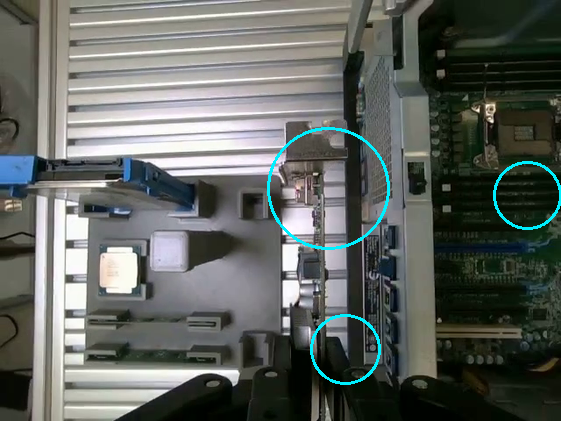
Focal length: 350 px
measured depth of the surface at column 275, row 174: 15 inches.
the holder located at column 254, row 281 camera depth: 15 inches.
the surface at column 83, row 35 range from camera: 16 inches.
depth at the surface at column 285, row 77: 15 inches.
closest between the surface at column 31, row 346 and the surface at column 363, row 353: The surface at column 363, row 353.
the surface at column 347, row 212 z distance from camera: 14 inches.
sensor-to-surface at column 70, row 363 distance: 15 inches.
